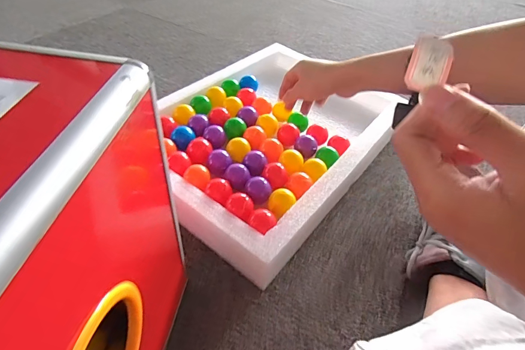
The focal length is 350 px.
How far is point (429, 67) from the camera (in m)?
0.170
